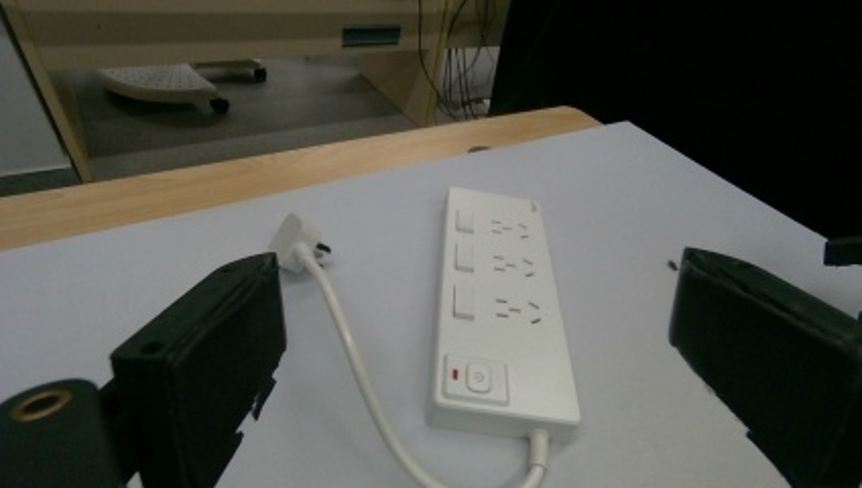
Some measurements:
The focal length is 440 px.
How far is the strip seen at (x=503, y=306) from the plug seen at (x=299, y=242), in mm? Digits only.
146

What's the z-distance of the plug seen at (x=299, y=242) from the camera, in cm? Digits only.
30.4

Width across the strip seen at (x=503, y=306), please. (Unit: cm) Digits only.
8.5

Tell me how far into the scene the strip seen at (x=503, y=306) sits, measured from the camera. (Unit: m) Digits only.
0.304

